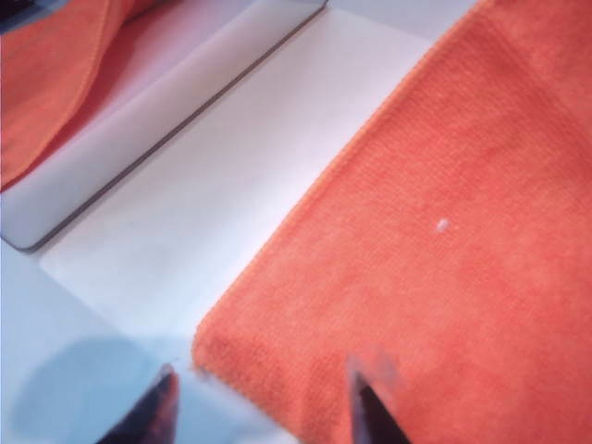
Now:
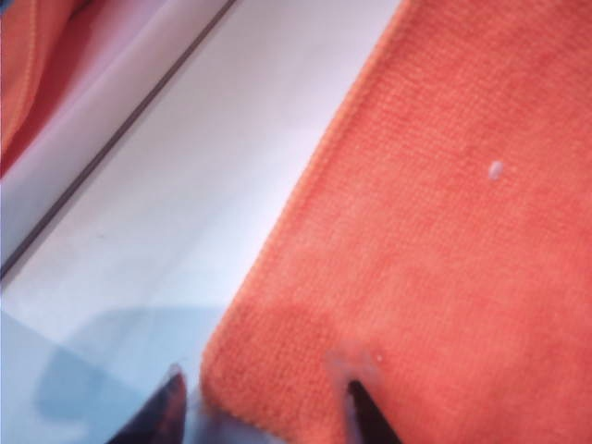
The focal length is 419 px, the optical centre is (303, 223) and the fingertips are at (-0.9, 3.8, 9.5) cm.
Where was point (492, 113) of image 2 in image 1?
[445, 183]
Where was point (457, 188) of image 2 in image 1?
[411, 234]
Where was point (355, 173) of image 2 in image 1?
[338, 209]
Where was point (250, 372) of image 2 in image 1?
[232, 346]
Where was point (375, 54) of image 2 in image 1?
[366, 125]
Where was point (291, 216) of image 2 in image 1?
[284, 233]
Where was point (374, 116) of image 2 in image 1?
[358, 169]
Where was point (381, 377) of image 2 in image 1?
[333, 367]
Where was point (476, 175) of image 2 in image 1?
[427, 227]
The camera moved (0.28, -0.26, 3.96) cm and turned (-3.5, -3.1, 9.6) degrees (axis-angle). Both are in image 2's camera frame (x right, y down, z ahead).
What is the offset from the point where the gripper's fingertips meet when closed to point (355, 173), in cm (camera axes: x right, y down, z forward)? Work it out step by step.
Match in image 1: (338, 209)
Lens distortion: small
With the camera's turn undone = (338, 209) rotated by (3.5, 3.1, -9.6) degrees = (356, 176)
Disparity in y = 176 - 173 = 3 px, too small to triangulate
Estimated depth ≈ 12.3 cm
Right of the camera = (x - centre x) × depth / focal length = (355 - 303) × 12.3 / 419 = 1.5 cm
Down from the camera = (y - centre y) × depth / focal length = (173 - 223) × 12.3 / 419 = -1.5 cm
From the fingertips = (right, down, depth) - fingertips = (1.5, -1.5, 12.3) - (-0.9, 3.8, 9.5) = (2.4, -5.3, 2.8) cm
Would closing now pinch that exact spot? no
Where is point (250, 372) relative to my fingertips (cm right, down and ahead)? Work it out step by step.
Match in image 1: (232, 346)
Lens distortion: small
With the camera's turn undone = (232, 346) rotated by (3.5, 3.1, -9.6) degrees = (275, 326)
Disparity in y = 326 - 372 = -46 px
Pixels from centre = 326 - 223 = 103 px
Depth = (focal length × move down - pixels from centre × move ahead) / disparity = (419 × (-0.26) - 103 × 3.96) / (-46) = (-108.94 - 407.88) / (-46) = -516.82 / (-46) = 11.2 cm
Right of the camera = (x - centre x) × depth / focal length = (250 - 303) × 11.2 / 419 = -1.4 cm
Down from the camera = (y - centre y) × depth / focal length = (372 - 223) × 11.2 / 419 = 4.0 cm
From the fingertips = (right, down, depth) - fingertips = (-1.4, 4.0, 11.2) - (-0.9, 3.8, 9.5) = (-0.5, 0.2, 1.7) cm
Would closing now pinch that exact spot? maybe
